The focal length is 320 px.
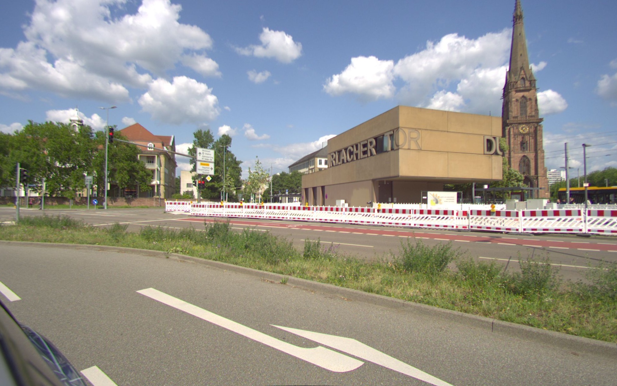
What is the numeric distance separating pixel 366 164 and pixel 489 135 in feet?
30.3

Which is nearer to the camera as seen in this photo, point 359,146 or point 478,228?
point 478,228

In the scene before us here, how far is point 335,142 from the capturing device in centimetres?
3154

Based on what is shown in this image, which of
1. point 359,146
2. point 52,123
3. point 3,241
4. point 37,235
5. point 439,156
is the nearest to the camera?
point 3,241

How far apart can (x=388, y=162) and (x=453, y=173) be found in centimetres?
476

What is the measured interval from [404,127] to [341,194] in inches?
398

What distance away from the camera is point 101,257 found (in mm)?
7845

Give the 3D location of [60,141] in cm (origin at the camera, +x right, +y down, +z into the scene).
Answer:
(-5382, -1094, 7090)

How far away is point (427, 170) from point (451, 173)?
6.66 feet

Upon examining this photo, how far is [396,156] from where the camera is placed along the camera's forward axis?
2175cm

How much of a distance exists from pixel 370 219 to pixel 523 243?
12843 millimetres

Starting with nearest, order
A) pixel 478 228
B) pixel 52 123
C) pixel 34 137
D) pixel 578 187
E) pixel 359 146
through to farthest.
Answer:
pixel 478 228, pixel 359 146, pixel 578 187, pixel 34 137, pixel 52 123

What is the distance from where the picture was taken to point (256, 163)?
3357cm

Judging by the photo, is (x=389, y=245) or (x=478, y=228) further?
(x=478, y=228)

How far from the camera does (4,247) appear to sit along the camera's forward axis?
9.86 m

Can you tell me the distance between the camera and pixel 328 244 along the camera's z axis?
10908mm

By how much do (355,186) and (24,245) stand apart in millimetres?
22049

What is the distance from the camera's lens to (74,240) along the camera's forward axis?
11056 millimetres

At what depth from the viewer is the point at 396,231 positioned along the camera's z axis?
15062mm

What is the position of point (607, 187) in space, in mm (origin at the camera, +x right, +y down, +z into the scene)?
(28555, -424, 30176)

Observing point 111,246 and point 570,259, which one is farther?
point 111,246

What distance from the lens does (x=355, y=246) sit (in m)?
10.5

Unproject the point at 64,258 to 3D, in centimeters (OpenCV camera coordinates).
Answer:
(-578, 156, 773)
